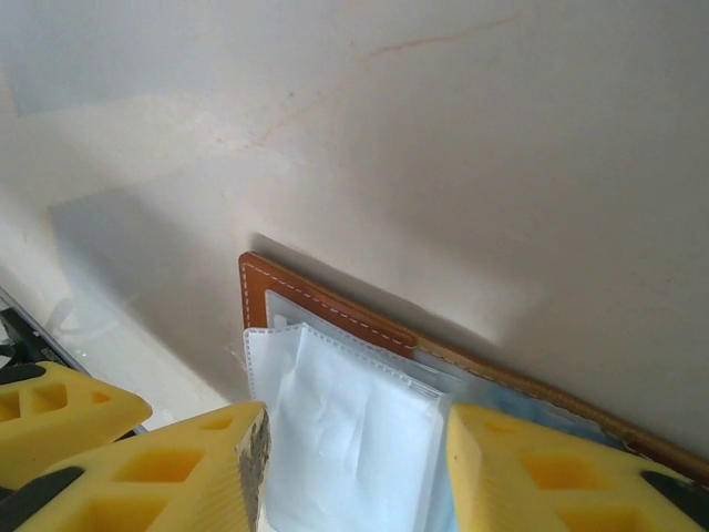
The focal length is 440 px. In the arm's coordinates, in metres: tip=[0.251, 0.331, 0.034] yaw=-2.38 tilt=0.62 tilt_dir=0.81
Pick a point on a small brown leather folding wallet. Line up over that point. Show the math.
Small brown leather folding wallet: at (264, 276)
Where the gripper would land: (386, 391)
Error right in the image ≈ -0.044 m
Error up in the image ≈ 0.015 m
Image right, in the arm's axes = (cos(yaw), sin(yaw)) = (cos(-2.38), sin(-2.38)) = (-0.724, -0.690)
Image up, in the arm's axes = (-sin(yaw), cos(yaw)) = (0.690, -0.724)
Move = error right × image right + error up × image up = -0.044 × (-0.724, -0.690) + 0.015 × (0.690, -0.724) = (0.042, 0.019) m
Target = tip + move = (0.251, 0.331) + (0.042, 0.019) = (0.293, 0.350) m
Distance to move = √(0.042² + 0.019²) = 0.046 m
Lined up before the move (within 0.02 m)? 0.046 ≥ 0.02, so no
